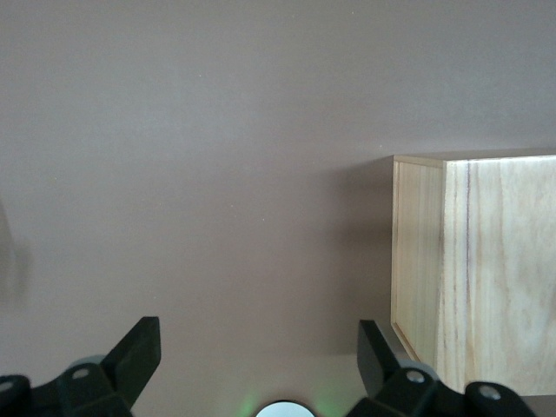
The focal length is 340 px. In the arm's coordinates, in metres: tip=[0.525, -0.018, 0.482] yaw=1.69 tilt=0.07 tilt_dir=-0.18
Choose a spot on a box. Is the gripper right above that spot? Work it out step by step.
Box: at (473, 239)
Going straight down, the gripper lands at: (280, 205)
Error right in the image: about 0.255 m
Error up in the image: about -0.020 m
Image right, in the arm's axes = (cos(yaw), sin(yaw)) = (cos(1.69), sin(1.69)) = (-0.119, 0.993)
Image up, in the arm's axes = (-sin(yaw), cos(yaw)) = (-0.993, -0.119)
Move = error right * image right + error up * image up = 0.255 * (-0.119, 0.993) + (-0.020) * (-0.993, -0.119) = (-0.010, 0.256) m
Goal = tip + move = (0.525, -0.018) + (-0.010, 0.256) = (0.515, 0.238) m
Length of the move = sqrt((-0.010)^2 + 0.256^2) = 0.256 m
Lined up (within 0.02 m)? 0.256 >= 0.02, so no
